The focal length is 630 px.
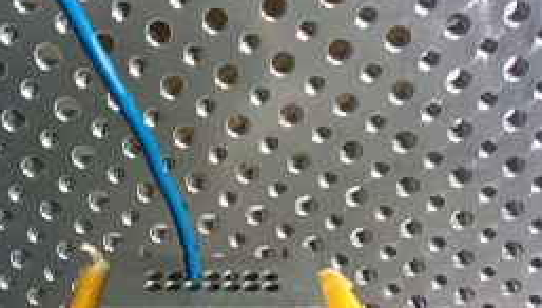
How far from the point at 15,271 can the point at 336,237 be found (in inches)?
5.32

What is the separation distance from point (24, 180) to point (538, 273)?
217 millimetres

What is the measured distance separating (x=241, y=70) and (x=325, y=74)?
0.03 m

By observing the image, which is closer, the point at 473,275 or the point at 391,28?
the point at 391,28

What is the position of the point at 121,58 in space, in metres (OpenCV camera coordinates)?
(-0.053, -0.034, 0.222)

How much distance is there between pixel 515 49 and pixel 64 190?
173 millimetres

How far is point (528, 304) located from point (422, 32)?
139 mm

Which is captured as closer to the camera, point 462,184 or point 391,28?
point 391,28

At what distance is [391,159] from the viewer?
25.0 cm

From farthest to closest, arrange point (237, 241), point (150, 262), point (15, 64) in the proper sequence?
point (237, 241)
point (15, 64)
point (150, 262)

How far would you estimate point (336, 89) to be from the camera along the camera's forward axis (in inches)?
9.27

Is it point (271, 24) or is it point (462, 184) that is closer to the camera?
point (271, 24)

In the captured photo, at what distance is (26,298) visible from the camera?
0.864ft

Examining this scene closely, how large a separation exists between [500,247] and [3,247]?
0.677ft

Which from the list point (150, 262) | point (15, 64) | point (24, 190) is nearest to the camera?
point (150, 262)

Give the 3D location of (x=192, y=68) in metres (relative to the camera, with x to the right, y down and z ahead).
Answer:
(-0.028, -0.030, 0.226)

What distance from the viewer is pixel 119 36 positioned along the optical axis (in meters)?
0.22

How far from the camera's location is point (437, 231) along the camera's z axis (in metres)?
0.27

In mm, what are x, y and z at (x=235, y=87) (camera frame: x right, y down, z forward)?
(-13, -24, 231)

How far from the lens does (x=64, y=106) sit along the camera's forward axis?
0.23 metres

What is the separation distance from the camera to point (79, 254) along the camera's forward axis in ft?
0.84

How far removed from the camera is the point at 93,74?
223 millimetres

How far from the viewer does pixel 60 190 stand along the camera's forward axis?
0.794 ft
